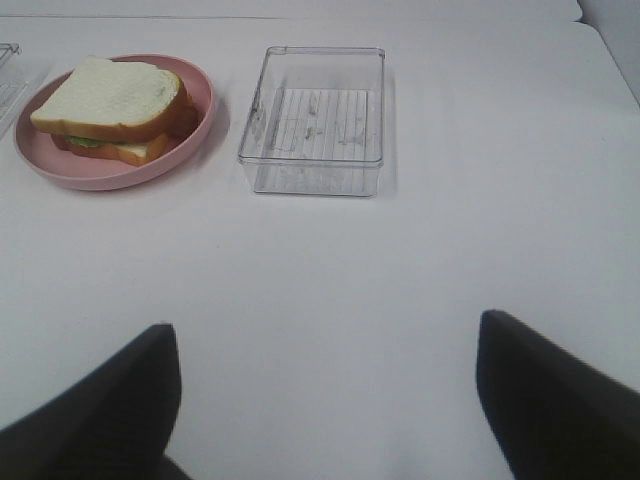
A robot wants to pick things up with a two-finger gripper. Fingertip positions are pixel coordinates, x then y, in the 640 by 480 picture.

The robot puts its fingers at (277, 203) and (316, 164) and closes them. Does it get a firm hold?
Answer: Yes

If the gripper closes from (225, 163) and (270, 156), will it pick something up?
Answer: Yes

